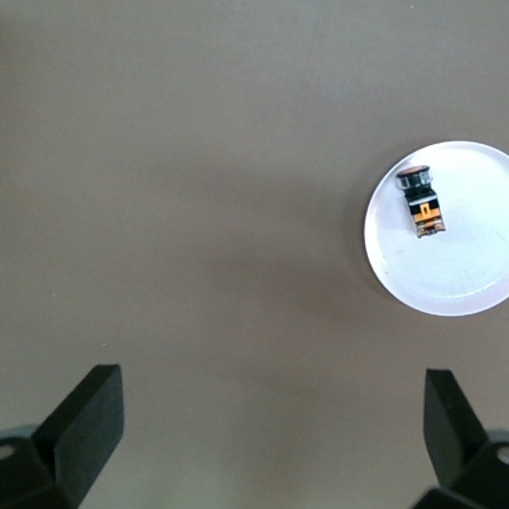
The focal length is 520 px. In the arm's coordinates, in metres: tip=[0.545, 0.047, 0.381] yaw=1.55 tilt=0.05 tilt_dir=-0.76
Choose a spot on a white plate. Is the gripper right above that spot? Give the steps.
White plate: pixel (461, 271)
Going straight down, the gripper lands at: (311, 193)
Offset right in the picture ≈ 0.162 m
Offset up in the picture ≈ -0.086 m
Picture right, in the arm's axes = (cos(yaw), sin(yaw)) = (cos(1.55), sin(1.55)) = (0.021, 1.000)
Picture up, in the arm's axes = (-sin(yaw), cos(yaw)) = (-1.000, 0.021)
Move = offset right · picture right + offset up · picture up = 0.162 · (0.021, 1.000) + (-0.086) · (-1.000, 0.021) = (0.089, 0.160) m
Goal = tip + move = (0.545, 0.047) + (0.089, 0.160) = (0.634, 0.207) m
Length of the move = √(0.089² + 0.160²) = 0.183 m
Lined up (within 0.02 m)? 0.183 ≥ 0.02, so no
